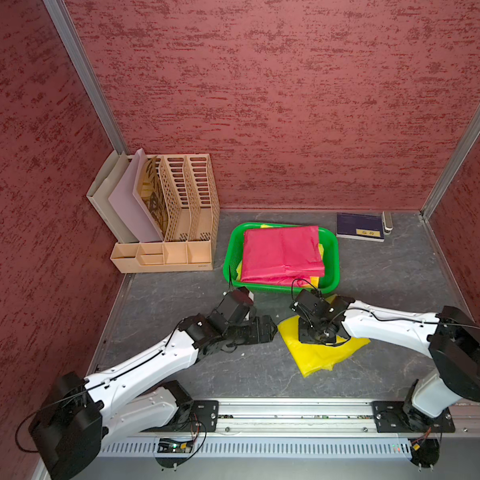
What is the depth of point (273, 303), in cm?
95.5
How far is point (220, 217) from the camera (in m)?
1.207
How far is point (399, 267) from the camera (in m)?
1.065
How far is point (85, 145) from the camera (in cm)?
85.4
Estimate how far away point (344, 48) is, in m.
0.787
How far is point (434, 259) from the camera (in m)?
1.091
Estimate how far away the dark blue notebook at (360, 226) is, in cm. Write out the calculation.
Physical size ~ 18.4 cm
Edges: (337, 225), (383, 228)
Size in the image = sqrt((383 - 337)**2 + (228 - 225)**2) = 46 px
Focal length ~ 290 px
Distance from the camera = focal length * physical size / size in the image = 290 * 18.4 / 46 = 116.0 cm
